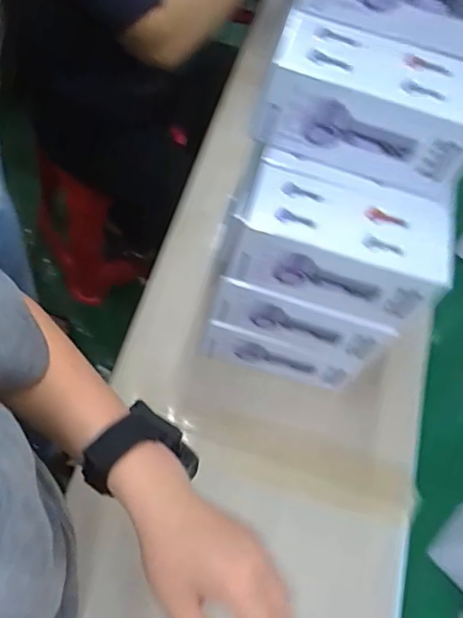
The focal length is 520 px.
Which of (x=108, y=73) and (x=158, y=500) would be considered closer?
(x=158, y=500)

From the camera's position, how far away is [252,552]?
29.5cm

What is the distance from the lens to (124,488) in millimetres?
304

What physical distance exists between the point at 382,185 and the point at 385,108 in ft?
0.233

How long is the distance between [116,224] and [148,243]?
0.311ft

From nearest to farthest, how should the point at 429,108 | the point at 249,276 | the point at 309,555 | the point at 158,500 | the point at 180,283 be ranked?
1. the point at 158,500
2. the point at 429,108
3. the point at 249,276
4. the point at 309,555
5. the point at 180,283

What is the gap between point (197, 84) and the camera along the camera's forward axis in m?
1.110

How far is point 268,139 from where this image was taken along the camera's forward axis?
1.533 feet

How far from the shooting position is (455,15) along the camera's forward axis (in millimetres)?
418

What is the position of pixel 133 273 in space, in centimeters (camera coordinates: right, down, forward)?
(-27.7, -8.7, 143.9)

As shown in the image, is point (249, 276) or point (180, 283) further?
point (180, 283)

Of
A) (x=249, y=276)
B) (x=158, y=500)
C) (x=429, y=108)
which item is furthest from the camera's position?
(x=249, y=276)

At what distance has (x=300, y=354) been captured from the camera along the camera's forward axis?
0.539 m

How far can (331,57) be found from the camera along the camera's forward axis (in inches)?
16.58

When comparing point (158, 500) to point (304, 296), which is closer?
point (158, 500)

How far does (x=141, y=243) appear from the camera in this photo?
1400 mm

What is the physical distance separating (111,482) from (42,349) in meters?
0.095

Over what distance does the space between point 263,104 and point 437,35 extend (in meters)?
0.135

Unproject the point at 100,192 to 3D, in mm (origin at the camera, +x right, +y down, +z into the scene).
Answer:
(-337, -283, 1329)

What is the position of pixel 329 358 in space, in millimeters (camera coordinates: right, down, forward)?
(95, 54, 534)

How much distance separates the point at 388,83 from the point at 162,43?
75.7cm

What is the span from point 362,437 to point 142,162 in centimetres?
93.3

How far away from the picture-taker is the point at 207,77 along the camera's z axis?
1089 mm
